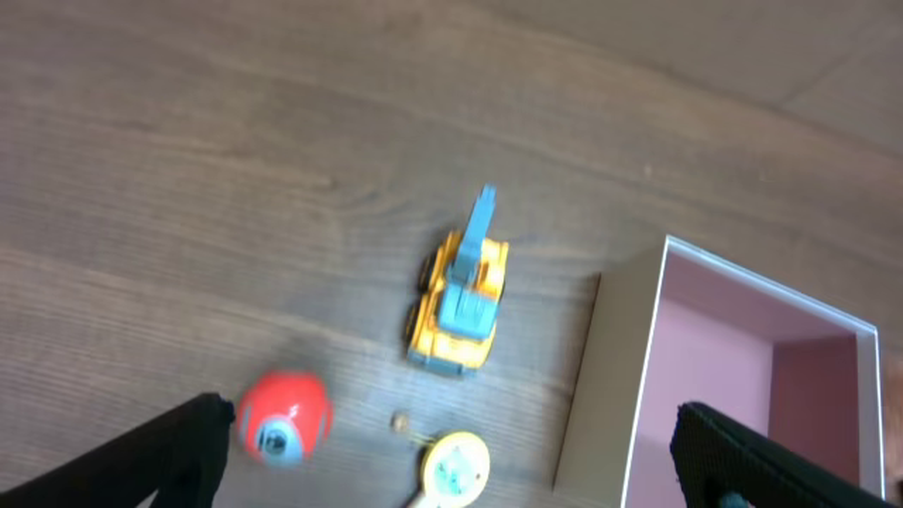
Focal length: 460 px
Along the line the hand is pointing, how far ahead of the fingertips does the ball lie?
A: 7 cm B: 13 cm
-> B
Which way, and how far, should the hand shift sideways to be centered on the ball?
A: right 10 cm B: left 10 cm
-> B
